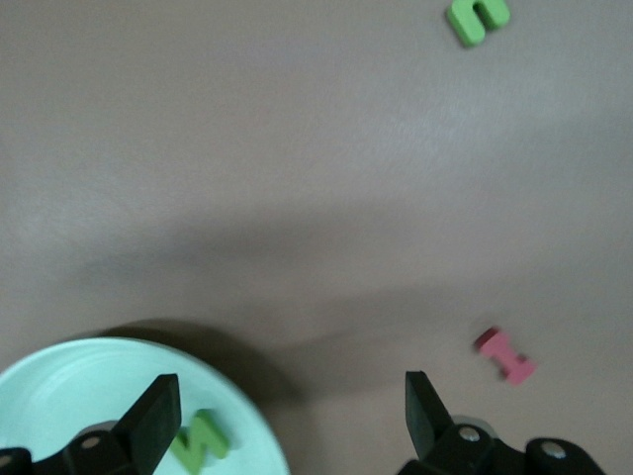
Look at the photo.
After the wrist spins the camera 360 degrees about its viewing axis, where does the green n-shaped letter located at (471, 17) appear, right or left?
Right.
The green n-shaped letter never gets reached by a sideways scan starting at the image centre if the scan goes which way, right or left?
Left.
